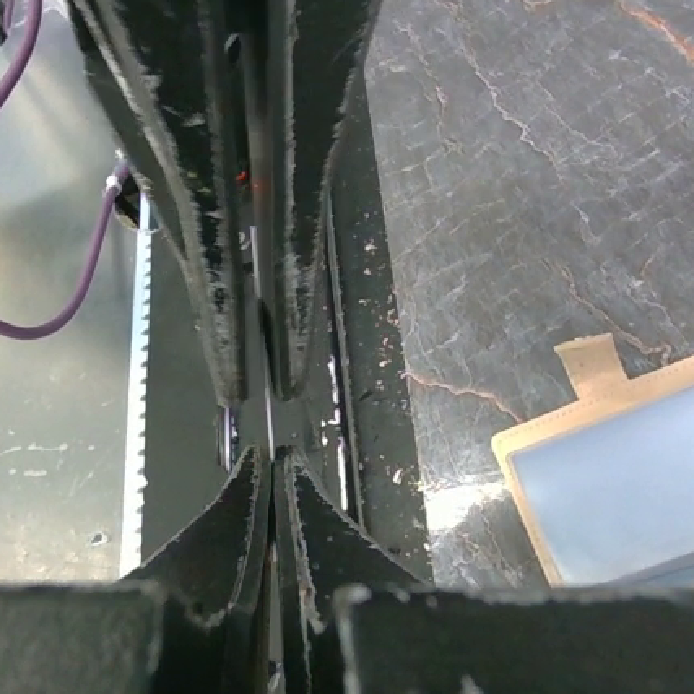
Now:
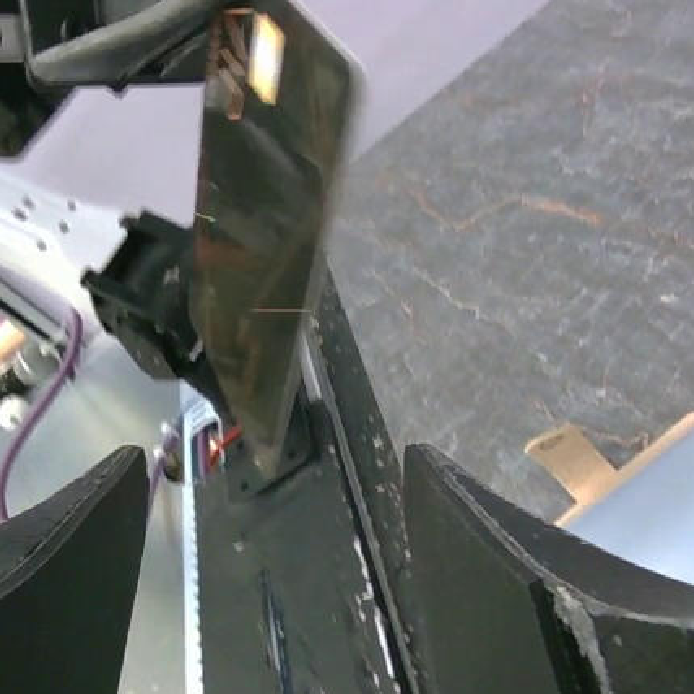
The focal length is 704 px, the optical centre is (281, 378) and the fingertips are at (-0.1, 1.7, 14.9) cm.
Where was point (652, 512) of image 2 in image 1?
[656, 439]
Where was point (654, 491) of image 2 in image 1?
[667, 420]
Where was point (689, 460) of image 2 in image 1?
out of view
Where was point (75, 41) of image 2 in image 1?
out of view
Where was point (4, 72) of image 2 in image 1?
out of view
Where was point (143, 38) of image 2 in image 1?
out of view
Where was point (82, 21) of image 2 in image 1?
out of view
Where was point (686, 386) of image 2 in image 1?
out of view
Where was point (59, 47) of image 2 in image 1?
out of view
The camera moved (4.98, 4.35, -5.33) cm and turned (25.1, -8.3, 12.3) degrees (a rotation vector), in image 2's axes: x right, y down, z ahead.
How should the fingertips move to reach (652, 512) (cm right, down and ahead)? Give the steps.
Match in image 1: (656, 439)
Lens distortion: small
With the camera's turn undone = (656, 439) rotated by (-25.1, 8.3, -12.3) degrees = (903, 687)
Parallax in x = 903 - 652 = 251 px
Pixels from centre = 903 - 281 = 622 px
Depth = (focal length · move right - pixels from centre · move ahead) / parallax = (704 · 4.98 - 622 · (-5.33)) / 251 = (3505.92 - (-3315.26)) / 251 = 6821.18 / 251 = 27.2 cm
Right of the camera ≈ 14.5 cm
Down from the camera ≈ 5.2 cm
From the fingertips = (right, down, depth) - fingertips = (14.5, 5.2, 27.2) - (-0.1, 1.7, 14.9) = (14.6, 3.5, 12.3) cm
Between the fingers? no
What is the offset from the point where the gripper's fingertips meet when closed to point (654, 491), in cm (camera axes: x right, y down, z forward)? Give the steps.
Match in image 1: (667, 420)
Lens distortion: small
With the camera's turn undone = (667, 420) rotated by (-25.1, 8.3, -12.3) degrees = (904, 659)
Parallax in x = 904 - 654 = 250 px
Pixels from centre = 904 - 281 = 623 px
Depth = (focal length · move right - pixels from centre · move ahead) / parallax = (704 · 4.98 - 623 · (-5.33)) / 250 = (3505.92 - (-3320.59)) / 250 = 6826.51 / 250 = 27.3 cm
Right of the camera = (x - centre x) · depth / focal length = (654 - 281) · 27.3 / 704 = 14.5 cm
Down from the camera = (y - centre y) · depth / focal length = (491 - 378) · 27.3 / 704 = 4.4 cm
From the fingertips = (right, down, depth) - fingertips = (14.5, 4.4, 27.3) - (-0.1, 1.7, 14.9) = (14.6, 2.7, 12.4) cm
Between the fingers? no
